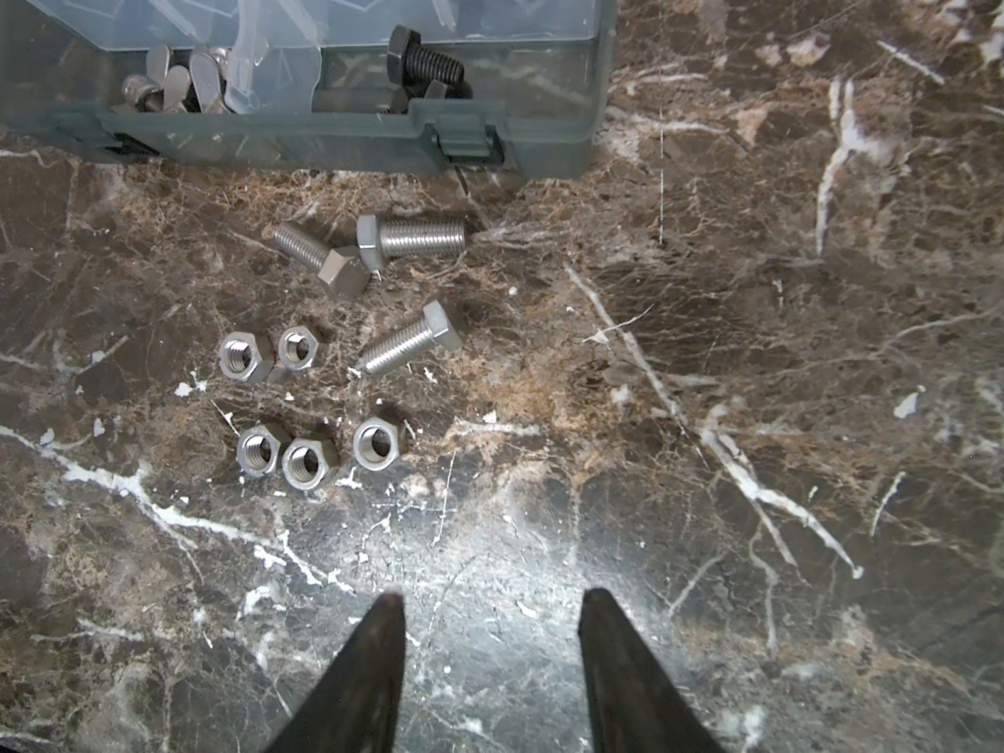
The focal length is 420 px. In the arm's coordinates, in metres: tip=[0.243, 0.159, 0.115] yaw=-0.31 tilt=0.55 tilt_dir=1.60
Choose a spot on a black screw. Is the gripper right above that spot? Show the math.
Black screw: pixel (416, 64)
Spot straight below the gripper: (540, 502)
Gap right in the image ≈ -0.055 m
Gap up in the image ≈ 0.190 m
Image right, in the arm's axes = (cos(yaw), sin(yaw)) = (cos(-0.31), sin(-0.31)) = (0.952, -0.305)
Image up, in the arm's axes = (-sin(yaw), cos(yaw)) = (0.305, 0.952)
Move = gap right · image right + gap up · image up = -0.055 · (0.952, -0.305) + 0.190 · (0.305, 0.952) = (0.006, 0.198) m
New position = tip + move = (0.243, 0.159) + (0.006, 0.198) = (0.249, 0.357) m
Length of the move = √(0.006² + 0.198²) = 0.198 m
Lined up (within 0.02 m)? 0.198 ≥ 0.02, so no
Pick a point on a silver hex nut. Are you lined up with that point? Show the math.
Silver hex nut: pixel (245, 351)
Spot straight below the gripper: (540, 502)
Gap right in the image ≈ -0.162 m
Gap up in the image ≈ 0.069 m
Image right, in the arm's axes = (cos(yaw), sin(yaw)) = (cos(-0.31), sin(-0.31)) = (0.952, -0.305)
Image up, in the arm's axes = (-sin(yaw), cos(yaw)) = (0.305, 0.952)
Move = gap right · image right + gap up · image up = -0.162 · (0.952, -0.305) + 0.069 · (0.305, 0.952) = (-0.133, 0.115) m
New position = tip + move = (0.243, 0.159) + (-0.133, 0.115) = (0.110, 0.274) m
Length of the move = √((-0.133)² + 0.115²) = 0.176 m
Lined up (within 0.02 m)? 0.176 ≥ 0.02, so no
